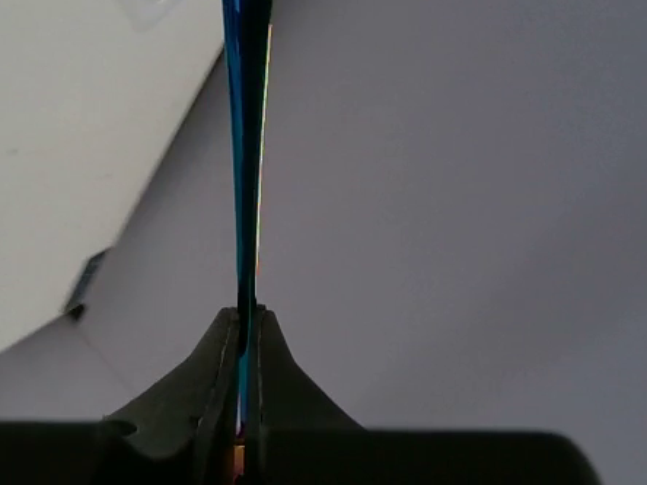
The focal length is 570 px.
Is the spot at pixel (440,53) located more distant from the camera compared to the spot at pixel (385,308)?
Nope.

Is the spot at pixel (284,207) located more distant from the camera compared to the spot at pixel (574,185)?
Yep.

Is the spot at pixel (606,176) located more distant from the camera compared to the spot at pixel (280,206)?
Nope.

I want to know how far the spot at pixel (349,15) is from the camera. Reply in plain English.
41.8cm or so.

Say how far the spot at pixel (284,207) is from the spot at pixel (349,15). Reply in plain English.
17.4cm or so.

Determine the distance from the spot at pixel (385,308) to the spot at pixel (440,53). Reply in plain English.
About 21.6cm apart.

